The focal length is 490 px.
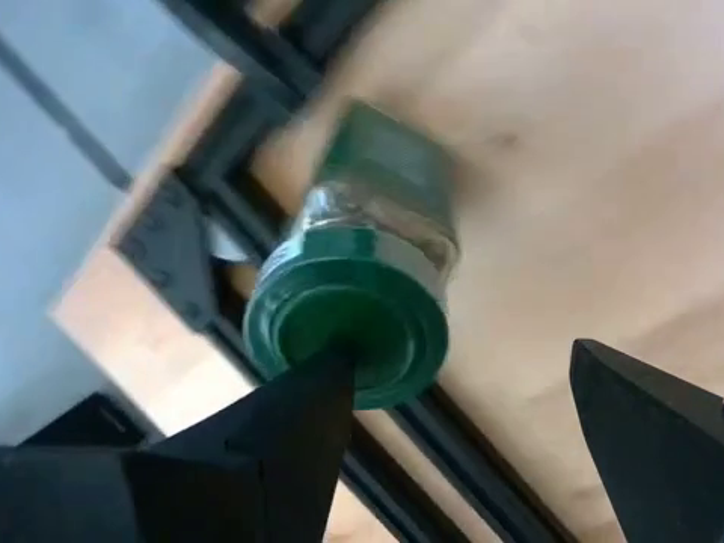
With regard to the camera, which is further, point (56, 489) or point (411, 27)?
point (411, 27)

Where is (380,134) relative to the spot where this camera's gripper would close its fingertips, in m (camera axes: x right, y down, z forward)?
(-0.013, -0.065, 0.053)

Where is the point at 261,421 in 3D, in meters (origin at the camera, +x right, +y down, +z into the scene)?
(-0.014, 0.021, 0.068)

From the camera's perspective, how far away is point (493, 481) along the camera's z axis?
0.217 m

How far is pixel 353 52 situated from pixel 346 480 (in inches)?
7.72

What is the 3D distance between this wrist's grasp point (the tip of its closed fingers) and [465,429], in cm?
12.7

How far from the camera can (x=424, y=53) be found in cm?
16.0

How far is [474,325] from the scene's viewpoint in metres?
0.196

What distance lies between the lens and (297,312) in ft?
0.333

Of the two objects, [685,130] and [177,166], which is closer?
[685,130]

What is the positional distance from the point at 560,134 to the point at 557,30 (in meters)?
0.031

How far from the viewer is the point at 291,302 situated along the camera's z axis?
0.330 feet

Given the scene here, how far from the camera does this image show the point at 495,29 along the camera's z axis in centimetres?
14.9

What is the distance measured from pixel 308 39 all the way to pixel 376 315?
0.110 meters

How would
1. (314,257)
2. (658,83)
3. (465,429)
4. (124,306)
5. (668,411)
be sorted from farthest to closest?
(124,306)
(465,429)
(658,83)
(314,257)
(668,411)

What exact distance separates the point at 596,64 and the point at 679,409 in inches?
4.53

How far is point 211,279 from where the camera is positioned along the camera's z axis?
0.713ft

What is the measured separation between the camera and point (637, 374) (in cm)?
8.0

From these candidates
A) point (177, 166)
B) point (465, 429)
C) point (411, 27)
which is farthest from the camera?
point (465, 429)

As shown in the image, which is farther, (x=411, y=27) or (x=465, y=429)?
(x=465, y=429)

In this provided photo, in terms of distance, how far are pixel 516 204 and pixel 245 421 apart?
131 mm

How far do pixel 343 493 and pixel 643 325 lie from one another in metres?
0.186

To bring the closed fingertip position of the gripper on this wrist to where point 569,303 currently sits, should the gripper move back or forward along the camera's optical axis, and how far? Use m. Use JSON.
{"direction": "forward", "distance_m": 0.069}

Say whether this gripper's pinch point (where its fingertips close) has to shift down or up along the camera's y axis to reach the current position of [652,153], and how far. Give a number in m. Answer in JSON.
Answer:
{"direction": "up", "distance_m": 0.058}

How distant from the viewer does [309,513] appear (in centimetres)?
7.7

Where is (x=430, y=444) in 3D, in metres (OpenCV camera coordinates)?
(0.031, 0.078, 0.219)

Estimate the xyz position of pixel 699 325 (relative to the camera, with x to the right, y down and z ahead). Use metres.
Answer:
(0.119, 0.019, 0.162)
